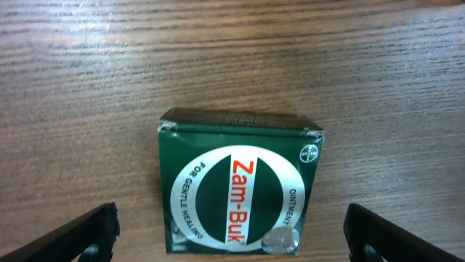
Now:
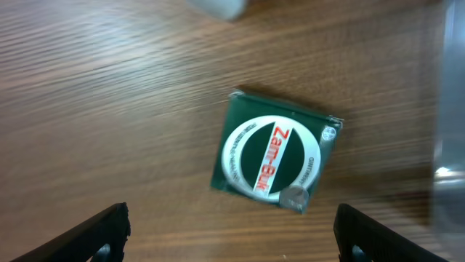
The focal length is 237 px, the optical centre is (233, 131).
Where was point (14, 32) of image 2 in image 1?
out of view
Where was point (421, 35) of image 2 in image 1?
out of view
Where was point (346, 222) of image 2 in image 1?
on the gripper
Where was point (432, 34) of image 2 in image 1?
out of view
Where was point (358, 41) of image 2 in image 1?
out of view
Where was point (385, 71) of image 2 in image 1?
out of view
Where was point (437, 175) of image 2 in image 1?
out of view
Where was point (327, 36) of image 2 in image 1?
out of view
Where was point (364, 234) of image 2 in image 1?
on the gripper
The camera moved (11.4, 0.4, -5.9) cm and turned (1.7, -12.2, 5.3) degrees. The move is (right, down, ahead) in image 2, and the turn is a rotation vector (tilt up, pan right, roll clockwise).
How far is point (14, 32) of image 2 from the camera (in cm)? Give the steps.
In image 1: out of view, so can't triangulate
Depth by eye ≈ 15.4 cm
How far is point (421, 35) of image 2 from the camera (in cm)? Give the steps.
In image 1: out of view, so can't triangulate
Depth by eye ≈ 12.9 cm
